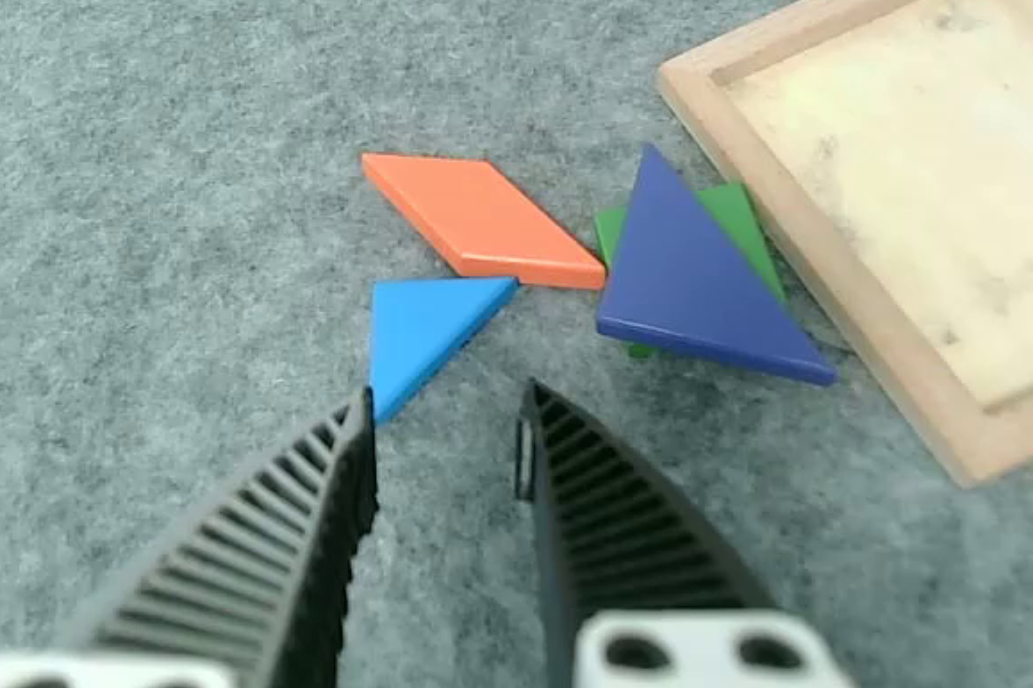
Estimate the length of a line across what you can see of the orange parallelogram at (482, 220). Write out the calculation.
True size ≈ 2.5 cm
Edge pixels: (446, 261), (514, 185)
Size in the image = √((514 − 446)² + (261 − 185)²) = 102 px
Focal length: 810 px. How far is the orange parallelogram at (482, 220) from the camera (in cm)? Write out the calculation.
Distance = focal length × true size ÷ size in the image = 810 × 2.5 ÷ 102 = 19.9 cm
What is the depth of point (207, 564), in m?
0.09
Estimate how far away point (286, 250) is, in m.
0.20
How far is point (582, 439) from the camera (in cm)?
11.4
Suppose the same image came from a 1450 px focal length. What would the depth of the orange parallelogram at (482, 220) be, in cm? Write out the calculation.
Distance = focal length × true size ÷ size in the image = 1450 × 2.5 ÷ 102 = 35.5 cm
